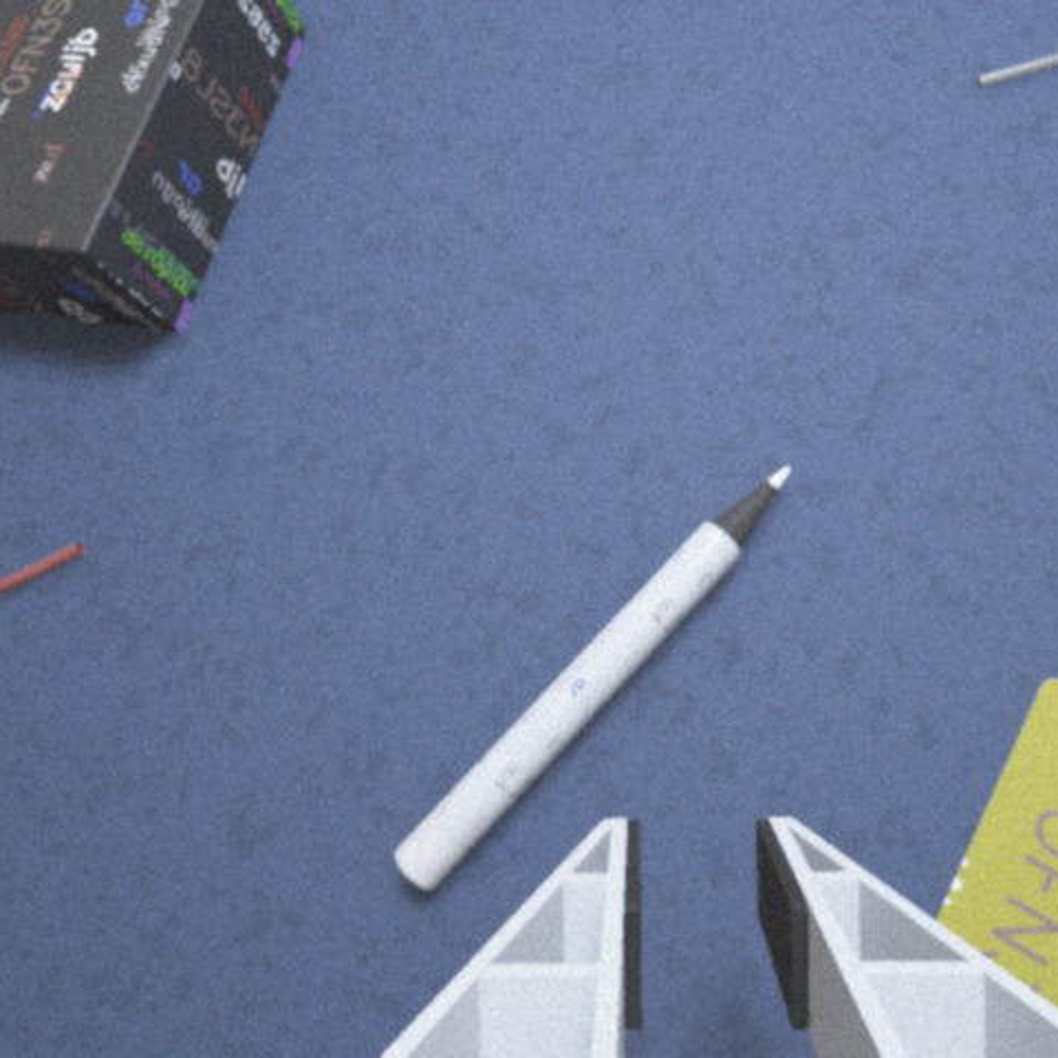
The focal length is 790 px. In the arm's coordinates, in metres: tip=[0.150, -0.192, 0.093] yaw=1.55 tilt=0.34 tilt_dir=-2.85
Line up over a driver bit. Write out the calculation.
Driver bit: pixel (1045, 62)
Spot straight below the gripper: (708, 842)
Gap right in the image ≈ 0.122 m
Gap up in the image ≈ 0.244 m
Image right, in the arm's axes = (cos(yaw), sin(yaw)) = (cos(1.55), sin(1.55)) = (0.021, 1.000)
Image up, in the arm's axes = (-sin(yaw), cos(yaw)) = (-1.000, 0.021)
Move = gap right * image right + gap up * image up = 0.122 * (0.021, 1.000) + 0.244 * (-1.000, 0.021) = (-0.241, 0.127) m
Goal = tip + move = (0.150, -0.192) + (-0.241, 0.127) = (-0.091, -0.065) m
Distance to move = sqrt((-0.241)^2 + 0.127^2) = 0.272 m
Lined up before the move (within 0.02 m)? 0.272 >= 0.02, so no
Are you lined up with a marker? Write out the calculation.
Marker: pixel (580, 693)
Spot straight below the gripper: (708, 842)
Gap right in the image ≈ -0.032 m
Gap up in the image ≈ 0.037 m
Image right, in the arm's axes = (cos(yaw), sin(yaw)) = (cos(1.55), sin(1.55)) = (0.021, 1.000)
Image up, in the arm's axes = (-sin(yaw), cos(yaw)) = (-1.000, 0.021)
Move = gap right * image right + gap up * image up = -0.032 * (0.021, 1.000) + 0.037 * (-1.000, 0.021) = (-0.038, -0.031) m
Goal = tip + move = (0.150, -0.192) + (-0.038, -0.031) = (0.112, -0.223) m
Distance to move = sqrt((-0.038)^2 + (-0.031)^2) = 0.049 m
Lined up (within 0.02 m)? 0.049 >= 0.02, so no
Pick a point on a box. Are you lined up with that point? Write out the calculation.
Box: pixel (80, 153)
Spot straight below the gripper: (708, 842)
Gap right in the image ≈ -0.186 m
Gap up in the image ≈ 0.203 m
Image right, in the arm's axes = (cos(yaw), sin(yaw)) = (cos(1.55), sin(1.55)) = (0.021, 1.000)
Image up, in the arm's axes = (-sin(yaw), cos(yaw)) = (-1.000, 0.021)
Move = gap right * image right + gap up * image up = -0.186 * (0.021, 1.000) + 0.203 * (-1.000, 0.021) = (-0.207, -0.182) m
Goal = tip + move = (0.150, -0.192) + (-0.207, -0.182) = (-0.057, -0.374) m
Distance to move = sqrt((-0.207)^2 + (-0.182)^2) = 0.276 m
Lined up (within 0.02 m)? 0.276 >= 0.02, so no
